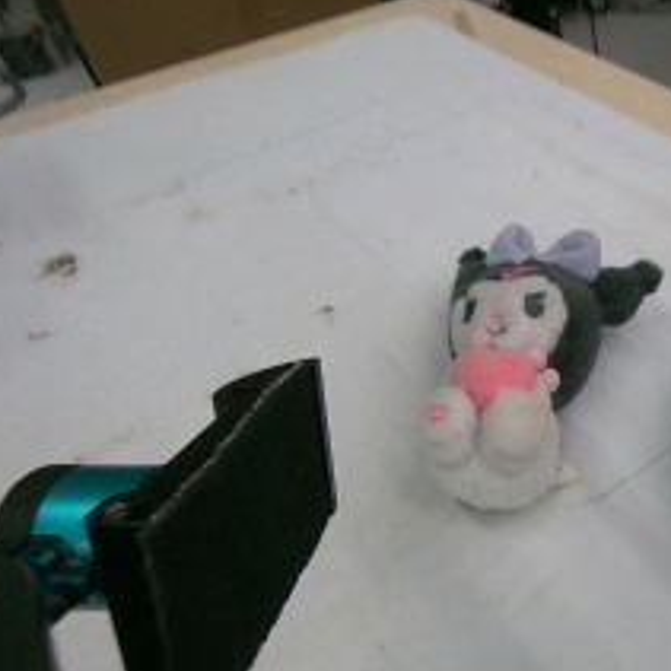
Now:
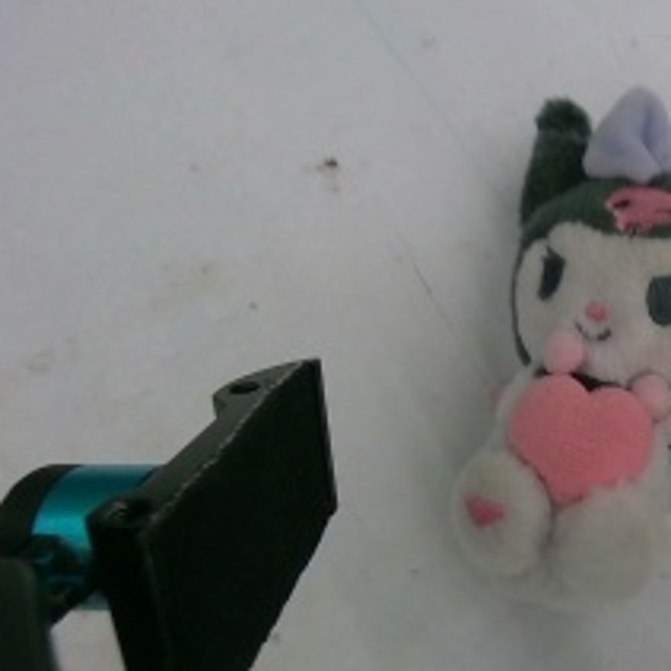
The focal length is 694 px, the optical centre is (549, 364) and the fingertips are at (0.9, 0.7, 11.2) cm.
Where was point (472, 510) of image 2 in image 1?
[428, 415]
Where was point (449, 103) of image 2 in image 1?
[404, 270]
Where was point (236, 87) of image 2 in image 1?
[264, 277]
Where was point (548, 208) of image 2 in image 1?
[466, 285]
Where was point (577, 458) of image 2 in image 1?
[491, 376]
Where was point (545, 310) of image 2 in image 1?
[467, 327]
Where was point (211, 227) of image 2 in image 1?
[247, 350]
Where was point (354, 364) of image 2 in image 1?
[347, 412]
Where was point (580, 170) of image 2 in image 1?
[483, 267]
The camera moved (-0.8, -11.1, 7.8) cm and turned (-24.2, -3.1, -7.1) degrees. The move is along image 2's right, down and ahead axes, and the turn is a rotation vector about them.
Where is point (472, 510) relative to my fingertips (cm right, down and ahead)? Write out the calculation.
Same point in image 1: (428, 415)
Lens distortion: small
Without the rotation = (428, 415) rotated by (24.2, 3.1, 7.1) degrees = (474, 99)
Disparity in y = 99 - 510 = -411 px
Pixels from centre = 99 - 364 = -265 px
Depth = (focal length * move down - pixels from centre * move ahead) / disparity = (694 * (-11.1) - (-265) * 7.8) / (-411) = (-7703.4 - (-2067)) / (-411) = -5636.4 / (-411) = 13.7 cm
Right of the camera = (x - centre x) * depth / focal length = (472 - 549) * 13.7 / 694 = -1.5 cm
Down from the camera = (y - centre y) * depth / focal length = (510 - 364) * 13.7 / 694 = 2.9 cm
Offset = (right, down, depth) - fingertips = (-1.5, 2.9, 13.7) - (0.9, 0.7, 11.2) = (-2.4, 2.2, 2.5) cm
Would the fingertips close on that exact spot? no
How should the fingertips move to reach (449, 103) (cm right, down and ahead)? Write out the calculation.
Same point in image 1: (404, 270)
Lens distortion: small
Without the rotation = (404, 270) rotated by (24.2, 3.1, 7.1) degrees = (457, -84)
Disparity in y = -84 - 103 = -187 px
Pixels from centre = -84 - 364 = -448 px
Depth = (focal length * move down - pixels from centre * move ahead) / disparity = (694 * (-11.1) - (-448) * 7.8) / (-187) = (-7703.4 - (-3494.4)) / (-187) = -4209 / (-187) = 22.5 cm
Right of the camera = (x - centre x) * depth / focal length = (449 - 549) * 22.5 / 694 = -3.2 cm
Down from the camera = (y - centre y) * depth / focal length = (103 - 364) * 22.5 / 694 = -8.5 cm
Offset = (right, down, depth) - fingertips = (-3.2, -8.5, 22.5) - (0.9, 0.7, 11.2) = (-4.1, -9.2, 11.3) cm
Would the fingertips close on that exact spot? no
